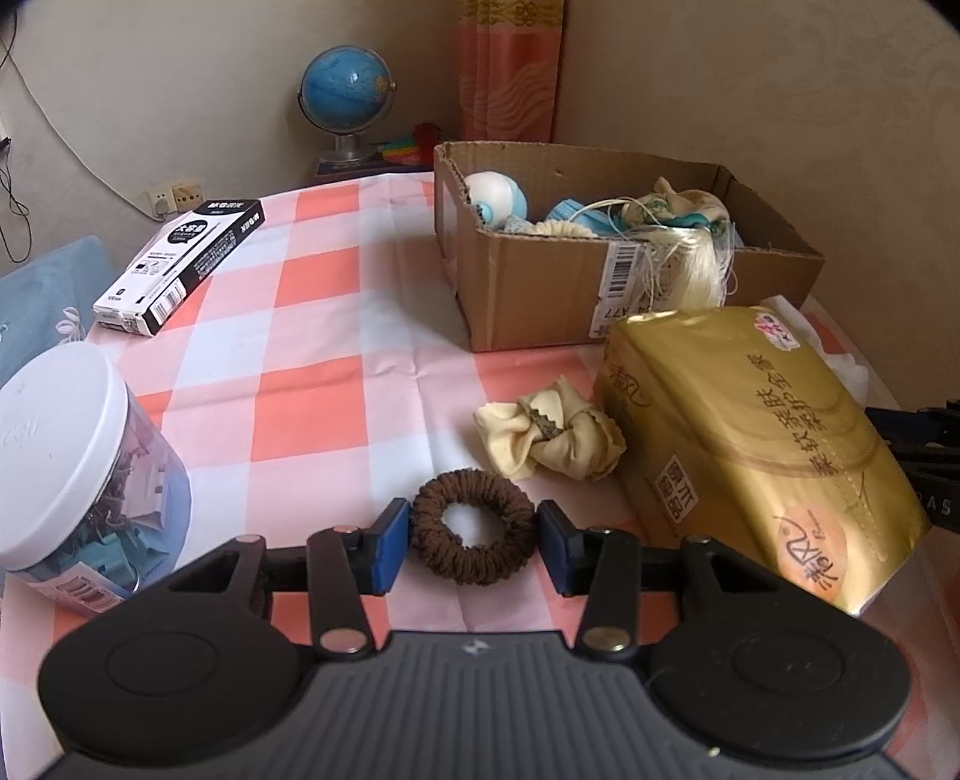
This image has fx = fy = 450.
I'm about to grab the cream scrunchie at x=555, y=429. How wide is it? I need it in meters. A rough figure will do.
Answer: around 0.03 m
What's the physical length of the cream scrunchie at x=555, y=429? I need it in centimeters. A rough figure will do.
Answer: around 5 cm
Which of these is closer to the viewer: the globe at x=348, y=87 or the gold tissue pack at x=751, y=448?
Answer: the gold tissue pack
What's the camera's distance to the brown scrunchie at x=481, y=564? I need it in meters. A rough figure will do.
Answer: around 0.14 m
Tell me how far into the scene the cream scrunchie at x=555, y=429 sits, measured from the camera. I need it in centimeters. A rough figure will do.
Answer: around 17 cm
